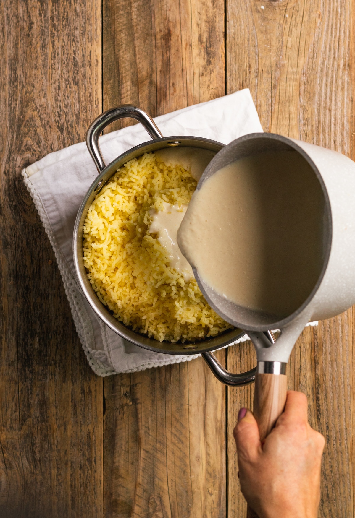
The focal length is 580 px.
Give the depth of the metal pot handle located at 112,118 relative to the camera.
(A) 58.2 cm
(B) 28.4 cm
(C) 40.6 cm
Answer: (A)
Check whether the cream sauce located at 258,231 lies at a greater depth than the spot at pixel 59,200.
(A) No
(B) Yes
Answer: (A)
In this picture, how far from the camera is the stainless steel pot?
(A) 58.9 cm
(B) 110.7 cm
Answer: (A)
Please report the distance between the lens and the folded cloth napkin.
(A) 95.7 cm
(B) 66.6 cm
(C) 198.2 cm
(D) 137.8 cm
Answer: (B)
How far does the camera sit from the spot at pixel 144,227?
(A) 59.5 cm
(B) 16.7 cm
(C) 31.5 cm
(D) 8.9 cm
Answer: (A)
